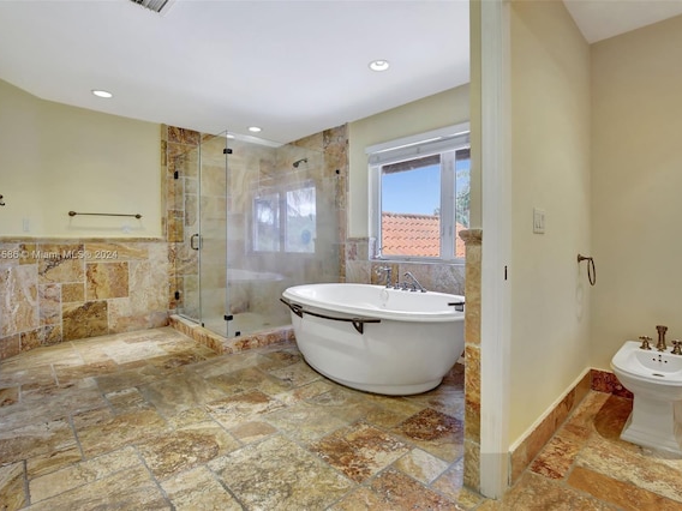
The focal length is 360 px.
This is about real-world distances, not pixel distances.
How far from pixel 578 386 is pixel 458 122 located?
2123 mm

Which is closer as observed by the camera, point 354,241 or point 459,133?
point 459,133

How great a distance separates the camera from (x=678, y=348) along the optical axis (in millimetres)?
1969

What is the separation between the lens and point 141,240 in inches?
158

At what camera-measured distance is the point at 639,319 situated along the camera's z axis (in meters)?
2.30

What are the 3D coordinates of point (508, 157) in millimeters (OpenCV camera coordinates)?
(648, -377, 1389)

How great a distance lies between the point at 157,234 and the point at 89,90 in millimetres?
1540

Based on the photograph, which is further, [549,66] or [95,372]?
[95,372]

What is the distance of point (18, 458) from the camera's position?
1718 millimetres

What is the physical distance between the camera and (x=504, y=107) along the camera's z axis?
1358 millimetres

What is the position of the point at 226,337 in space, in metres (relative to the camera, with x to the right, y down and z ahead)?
(-1.07, 0.77, 3.42)

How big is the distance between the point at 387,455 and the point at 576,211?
1.76m

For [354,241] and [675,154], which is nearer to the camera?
[675,154]

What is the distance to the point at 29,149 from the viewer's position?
3303 millimetres

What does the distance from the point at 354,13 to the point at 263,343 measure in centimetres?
276

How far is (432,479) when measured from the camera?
153 centimetres

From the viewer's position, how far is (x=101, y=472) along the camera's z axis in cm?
161

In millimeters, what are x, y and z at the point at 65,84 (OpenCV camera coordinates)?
(-2286, -1420, 3066)

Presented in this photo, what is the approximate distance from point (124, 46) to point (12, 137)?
1.60 metres

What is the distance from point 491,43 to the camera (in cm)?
135

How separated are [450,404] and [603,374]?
3.69 feet

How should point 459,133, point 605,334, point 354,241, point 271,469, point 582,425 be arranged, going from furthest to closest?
point 354,241 > point 459,133 > point 605,334 > point 582,425 > point 271,469

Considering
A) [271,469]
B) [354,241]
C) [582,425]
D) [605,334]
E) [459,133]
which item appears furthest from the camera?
[354,241]
